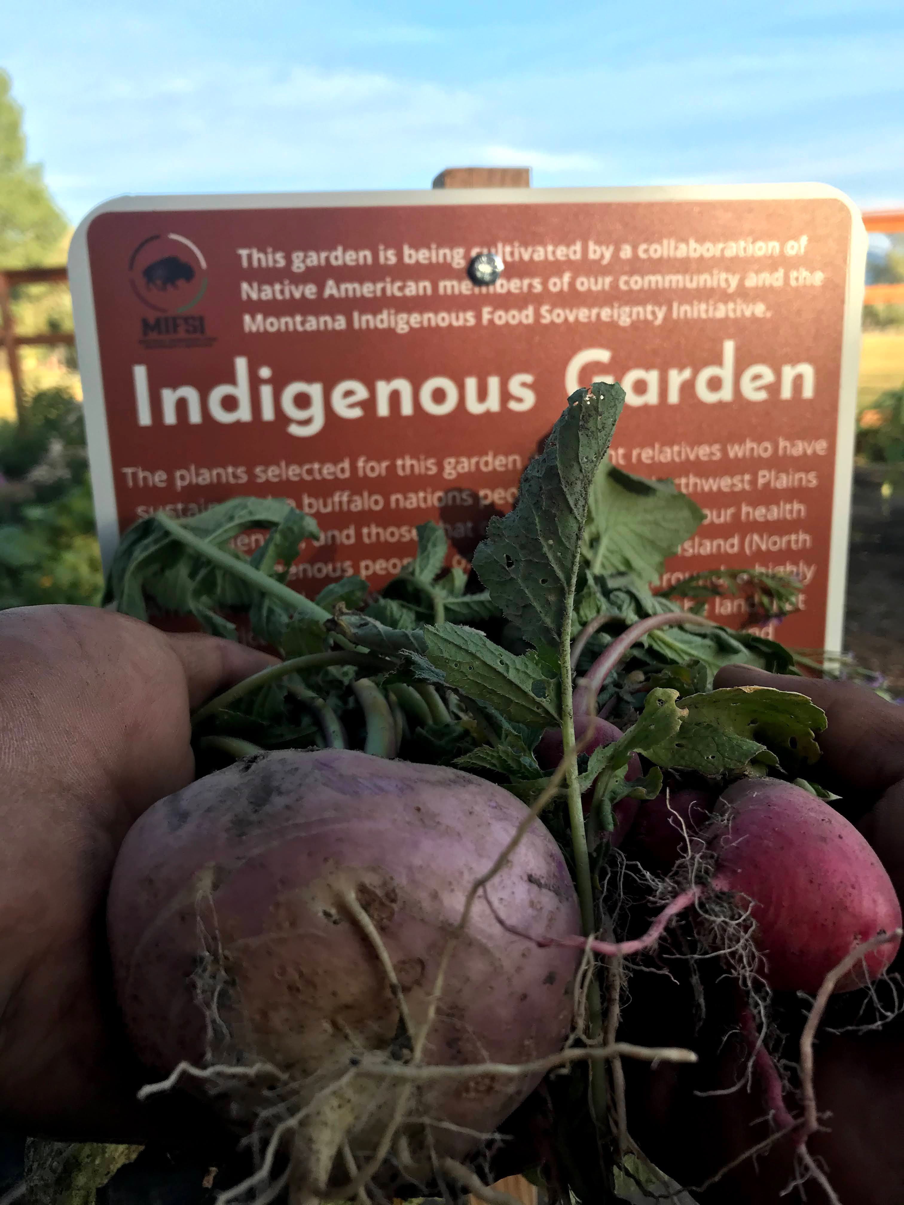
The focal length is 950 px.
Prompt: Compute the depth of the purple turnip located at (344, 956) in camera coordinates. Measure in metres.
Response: 0.198 m.

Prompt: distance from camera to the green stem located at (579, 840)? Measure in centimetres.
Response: 22.2 cm.

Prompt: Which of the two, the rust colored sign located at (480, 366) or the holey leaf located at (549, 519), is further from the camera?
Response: The rust colored sign.

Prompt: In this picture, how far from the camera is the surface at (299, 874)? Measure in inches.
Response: 8.0 in.

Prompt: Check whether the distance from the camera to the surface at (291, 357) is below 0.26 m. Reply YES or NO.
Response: NO.

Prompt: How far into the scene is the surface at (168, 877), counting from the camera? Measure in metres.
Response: 0.210 m.

